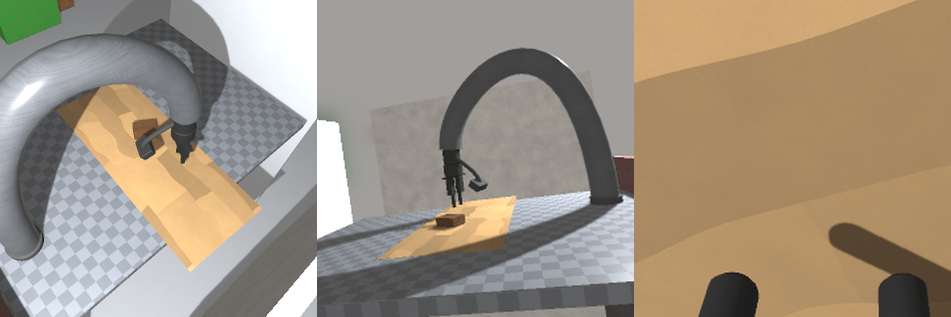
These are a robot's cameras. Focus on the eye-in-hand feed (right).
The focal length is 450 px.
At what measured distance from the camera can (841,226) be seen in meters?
0.137

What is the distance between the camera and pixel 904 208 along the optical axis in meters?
0.128

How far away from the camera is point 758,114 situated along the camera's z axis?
11.2 centimetres

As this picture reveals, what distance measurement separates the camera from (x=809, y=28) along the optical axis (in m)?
0.093

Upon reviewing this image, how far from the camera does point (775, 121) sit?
113 mm

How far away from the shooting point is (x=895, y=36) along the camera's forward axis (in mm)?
91
